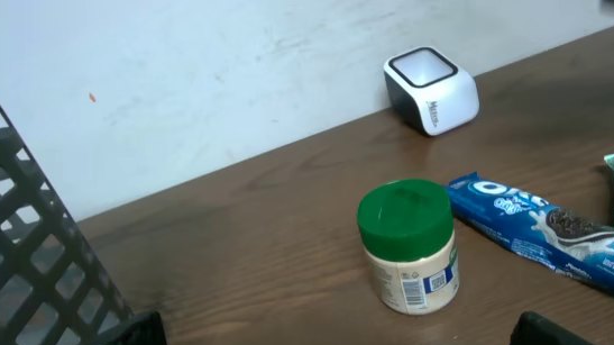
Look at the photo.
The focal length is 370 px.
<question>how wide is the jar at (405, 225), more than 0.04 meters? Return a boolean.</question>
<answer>true</answer>
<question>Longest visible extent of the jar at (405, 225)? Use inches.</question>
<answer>approximately 4.0 inches</answer>
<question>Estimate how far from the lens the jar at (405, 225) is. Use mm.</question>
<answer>approximately 241 millimeters</answer>
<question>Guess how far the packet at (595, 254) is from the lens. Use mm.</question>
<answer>approximately 245 millimeters</answer>
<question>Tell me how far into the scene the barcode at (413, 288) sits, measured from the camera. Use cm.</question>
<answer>approximately 25.7 centimeters</answer>
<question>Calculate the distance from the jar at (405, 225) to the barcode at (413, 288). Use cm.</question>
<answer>approximately 4.9 centimeters</answer>
